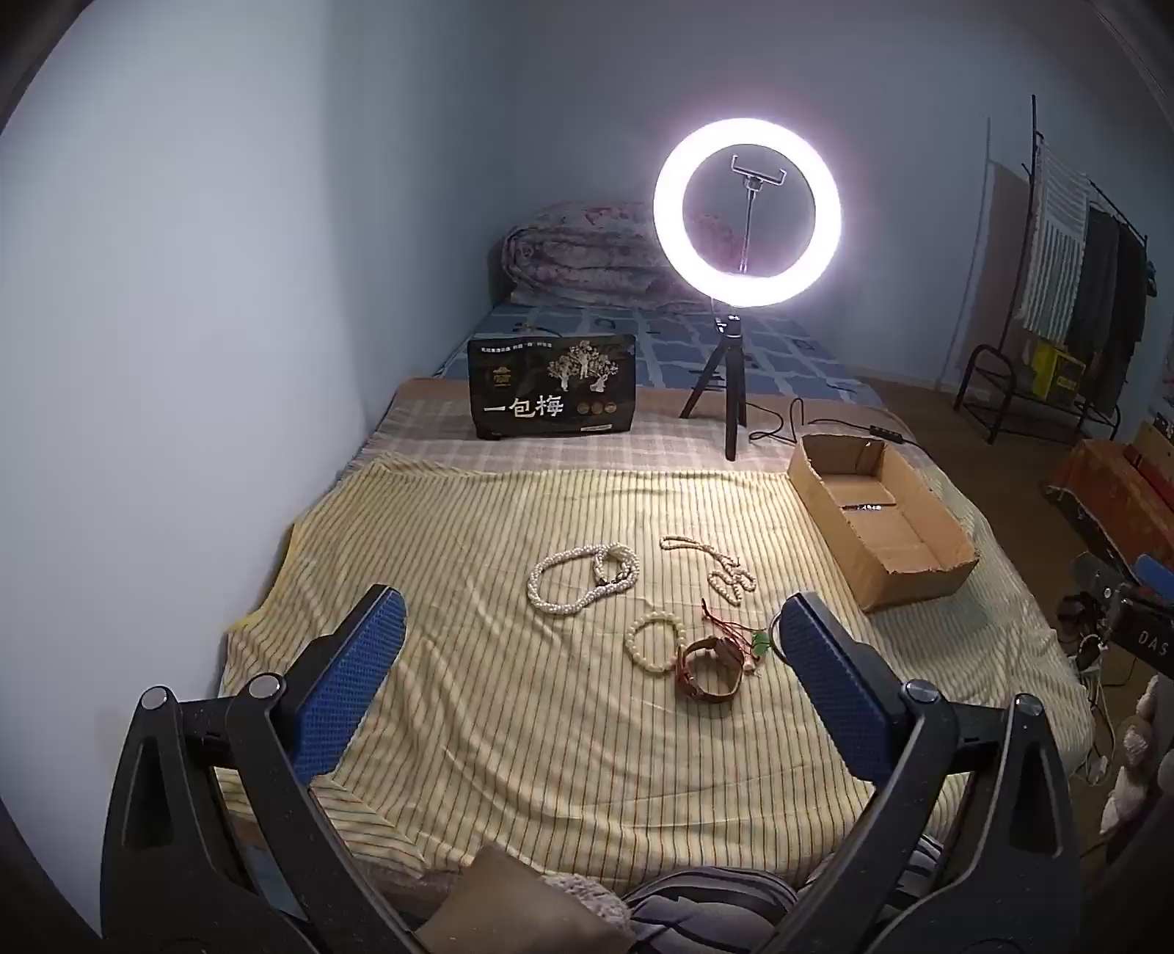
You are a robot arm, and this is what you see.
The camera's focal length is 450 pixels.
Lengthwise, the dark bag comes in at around 23.3 cm.
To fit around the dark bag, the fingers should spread 14.2 cm.
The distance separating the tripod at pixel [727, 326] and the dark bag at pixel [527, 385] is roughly 29.1 cm.
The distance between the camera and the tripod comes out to 59.1 cm.
